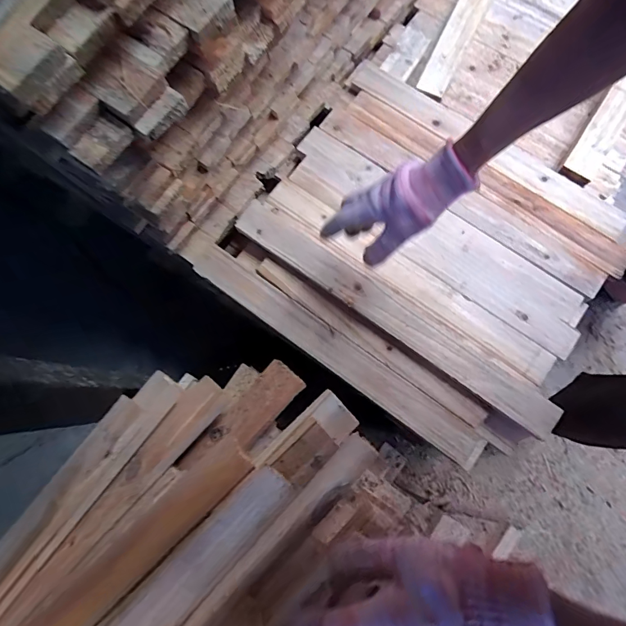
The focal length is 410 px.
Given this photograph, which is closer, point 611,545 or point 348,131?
point 348,131

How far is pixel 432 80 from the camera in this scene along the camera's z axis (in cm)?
72.7

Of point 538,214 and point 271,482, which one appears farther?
point 538,214

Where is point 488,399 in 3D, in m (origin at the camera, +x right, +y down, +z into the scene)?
(0.242, 0.119, 0.570)

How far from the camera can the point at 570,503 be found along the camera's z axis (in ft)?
2.810

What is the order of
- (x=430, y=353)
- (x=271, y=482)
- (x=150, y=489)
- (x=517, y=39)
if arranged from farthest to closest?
(x=517, y=39) > (x=430, y=353) > (x=150, y=489) > (x=271, y=482)

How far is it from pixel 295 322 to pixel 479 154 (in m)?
0.328

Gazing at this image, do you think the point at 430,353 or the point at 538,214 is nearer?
the point at 430,353

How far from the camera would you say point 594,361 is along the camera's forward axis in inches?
36.39

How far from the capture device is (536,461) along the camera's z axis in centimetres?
87.9

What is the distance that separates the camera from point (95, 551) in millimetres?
434

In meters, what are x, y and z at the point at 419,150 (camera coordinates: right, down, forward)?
(0.175, -0.267, 0.681)

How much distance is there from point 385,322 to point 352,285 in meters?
0.074

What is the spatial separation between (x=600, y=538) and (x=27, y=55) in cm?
115.5

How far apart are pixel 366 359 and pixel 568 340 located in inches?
11.65

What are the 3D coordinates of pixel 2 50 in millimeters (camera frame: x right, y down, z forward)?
(-229, -193, 305)

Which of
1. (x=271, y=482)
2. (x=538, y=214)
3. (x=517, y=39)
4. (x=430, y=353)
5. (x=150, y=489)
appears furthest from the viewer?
(x=517, y=39)

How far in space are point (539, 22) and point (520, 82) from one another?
0.574m

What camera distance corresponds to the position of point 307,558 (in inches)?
15.37

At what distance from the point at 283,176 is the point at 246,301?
0.743 feet

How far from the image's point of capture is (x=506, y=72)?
0.765 meters

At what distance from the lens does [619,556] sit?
0.830 m

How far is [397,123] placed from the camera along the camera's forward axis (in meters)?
0.690
